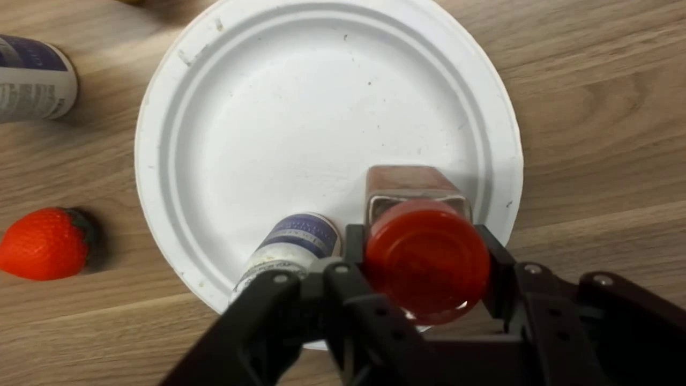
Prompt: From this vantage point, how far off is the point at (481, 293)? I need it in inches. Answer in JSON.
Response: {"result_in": 5.4}

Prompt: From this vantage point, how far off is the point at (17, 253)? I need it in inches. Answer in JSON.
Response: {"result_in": 8.9}

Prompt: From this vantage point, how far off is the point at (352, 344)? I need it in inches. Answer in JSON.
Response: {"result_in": 4.0}

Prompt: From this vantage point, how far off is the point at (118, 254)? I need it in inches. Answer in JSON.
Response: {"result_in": 10.5}

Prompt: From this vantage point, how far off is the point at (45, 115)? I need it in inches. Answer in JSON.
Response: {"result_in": 9.0}

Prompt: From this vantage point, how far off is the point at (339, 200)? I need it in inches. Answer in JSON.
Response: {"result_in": 9.6}

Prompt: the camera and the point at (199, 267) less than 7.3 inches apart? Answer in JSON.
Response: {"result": false}

